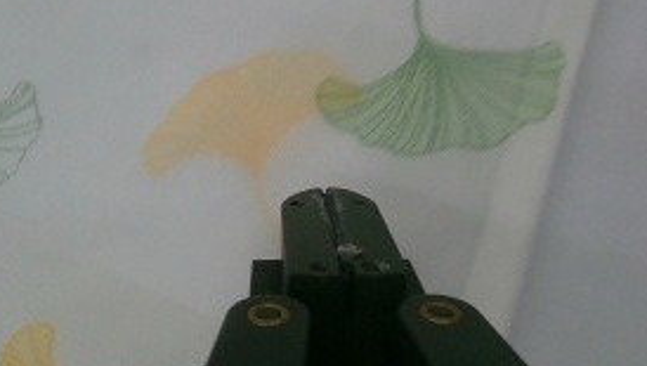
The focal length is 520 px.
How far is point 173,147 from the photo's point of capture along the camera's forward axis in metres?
0.158

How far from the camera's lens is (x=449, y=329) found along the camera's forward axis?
0.071 meters

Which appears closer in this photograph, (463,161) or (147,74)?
(463,161)

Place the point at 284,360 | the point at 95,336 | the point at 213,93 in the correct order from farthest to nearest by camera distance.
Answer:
the point at 213,93
the point at 95,336
the point at 284,360

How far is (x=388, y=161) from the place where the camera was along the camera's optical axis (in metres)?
0.148

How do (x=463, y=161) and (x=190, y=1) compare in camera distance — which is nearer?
(x=463, y=161)

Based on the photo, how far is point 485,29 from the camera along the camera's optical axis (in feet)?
0.498

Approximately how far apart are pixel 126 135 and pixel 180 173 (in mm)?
23

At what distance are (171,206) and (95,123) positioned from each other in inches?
1.54

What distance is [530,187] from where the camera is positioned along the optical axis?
139 millimetres

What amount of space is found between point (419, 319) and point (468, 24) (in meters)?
0.107

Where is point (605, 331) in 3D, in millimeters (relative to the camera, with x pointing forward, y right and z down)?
(126, 69, 36)

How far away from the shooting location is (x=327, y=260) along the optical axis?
8.2 centimetres

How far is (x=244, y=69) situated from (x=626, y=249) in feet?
0.384

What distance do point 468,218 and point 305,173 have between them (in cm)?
4.7

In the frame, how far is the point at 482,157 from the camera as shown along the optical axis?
14.3 centimetres

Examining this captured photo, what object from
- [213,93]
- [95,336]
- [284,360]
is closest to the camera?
[284,360]

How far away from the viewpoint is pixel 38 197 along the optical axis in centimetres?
15.6

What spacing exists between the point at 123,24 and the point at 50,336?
101mm

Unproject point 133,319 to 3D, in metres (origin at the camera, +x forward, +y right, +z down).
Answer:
(0.140, -0.054, 0.039)

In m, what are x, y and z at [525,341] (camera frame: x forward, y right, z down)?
(0.129, 0.050, 0.040)

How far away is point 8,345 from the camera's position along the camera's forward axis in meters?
0.141

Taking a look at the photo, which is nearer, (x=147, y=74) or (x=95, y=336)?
(x=95, y=336)
